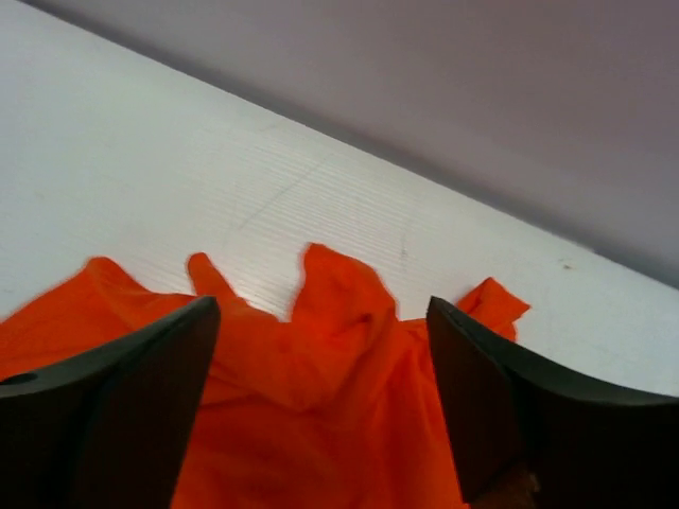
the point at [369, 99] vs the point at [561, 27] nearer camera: the point at [561, 27]
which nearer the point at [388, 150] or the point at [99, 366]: the point at [99, 366]
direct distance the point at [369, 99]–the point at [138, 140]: 6.6in
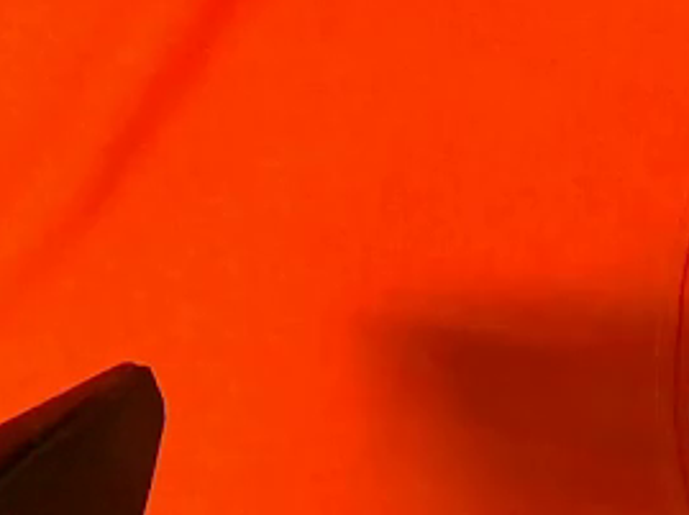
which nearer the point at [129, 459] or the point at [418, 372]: the point at [129, 459]
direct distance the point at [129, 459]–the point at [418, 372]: 3.3in
